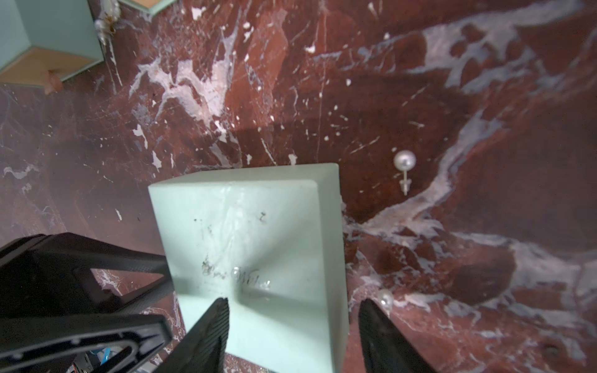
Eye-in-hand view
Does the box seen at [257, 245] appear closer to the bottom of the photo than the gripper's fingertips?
No.
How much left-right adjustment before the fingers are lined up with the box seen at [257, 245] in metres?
Left 0.015 m.
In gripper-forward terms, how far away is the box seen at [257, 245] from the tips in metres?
~0.005 m.
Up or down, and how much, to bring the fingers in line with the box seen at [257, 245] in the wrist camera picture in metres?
Up 0.029 m.
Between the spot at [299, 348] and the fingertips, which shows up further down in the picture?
The spot at [299, 348].
